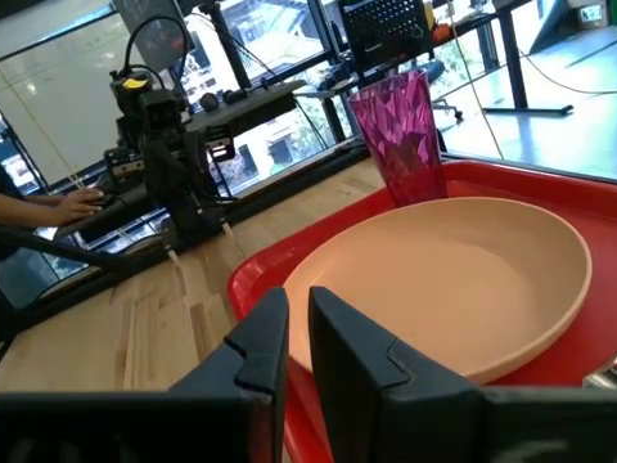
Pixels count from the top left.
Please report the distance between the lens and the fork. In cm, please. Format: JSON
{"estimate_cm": 24.5}

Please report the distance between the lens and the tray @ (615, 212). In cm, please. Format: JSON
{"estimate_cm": 36.2}

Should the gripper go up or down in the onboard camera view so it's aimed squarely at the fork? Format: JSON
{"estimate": "down"}

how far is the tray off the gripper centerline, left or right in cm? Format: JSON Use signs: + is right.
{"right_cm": 29.9}

